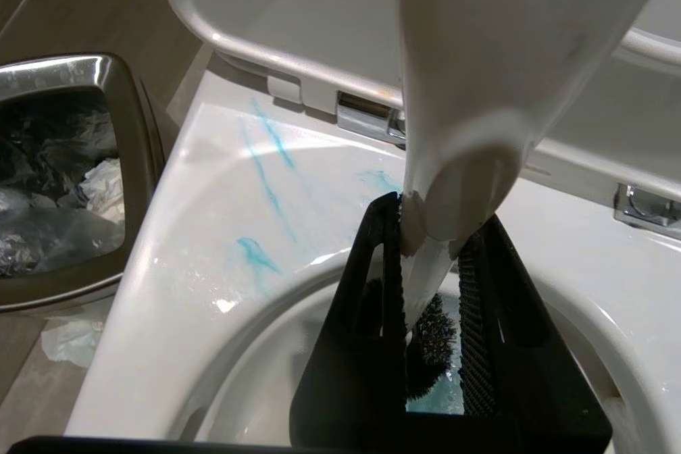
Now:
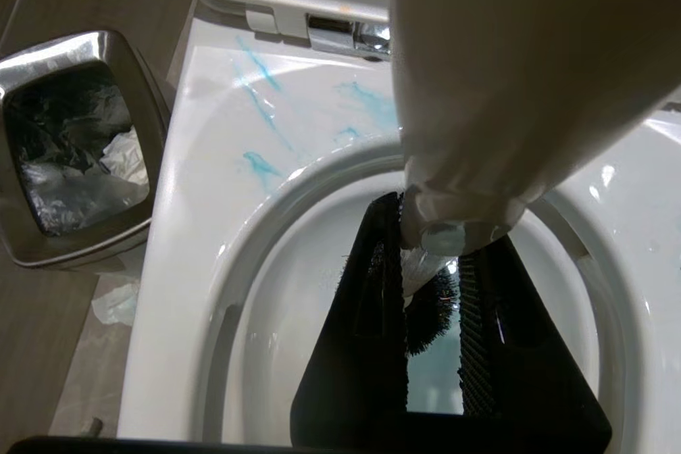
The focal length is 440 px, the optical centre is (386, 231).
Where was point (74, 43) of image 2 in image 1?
[71, 64]
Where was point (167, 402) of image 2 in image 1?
out of view
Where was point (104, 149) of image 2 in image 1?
[86, 173]
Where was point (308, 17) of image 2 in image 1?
[340, 94]
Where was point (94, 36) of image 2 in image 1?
[95, 60]
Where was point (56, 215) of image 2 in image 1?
[10, 251]
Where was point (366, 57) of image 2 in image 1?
[398, 144]
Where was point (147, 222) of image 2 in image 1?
[117, 278]
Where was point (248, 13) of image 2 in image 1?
[271, 78]
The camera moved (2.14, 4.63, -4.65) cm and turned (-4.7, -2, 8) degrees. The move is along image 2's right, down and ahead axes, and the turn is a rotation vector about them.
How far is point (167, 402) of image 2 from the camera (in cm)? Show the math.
Same point in image 1: out of view, so can't triangulate
Estimated depth ≈ 26.8 cm
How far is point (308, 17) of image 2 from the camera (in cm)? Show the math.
Same point in image 1: (340, 94)
Lens distortion: small
With the camera's turn undone = (340, 94) rotated by (4.7, 2, -8) degrees = (333, 61)
Shift in y = 61 − 17 = 44 px
Pixels from centre = 61 − 231 = -170 px
Depth = (focal length × move down − pixels from centre × move ahead) ÷ shift = (440 × 4.63 − (-170) × (-4.65)) ÷ 44 = (2037.2 − 790.5) ÷ 44 = 1246.7 ÷ 44 = 28.3 cm
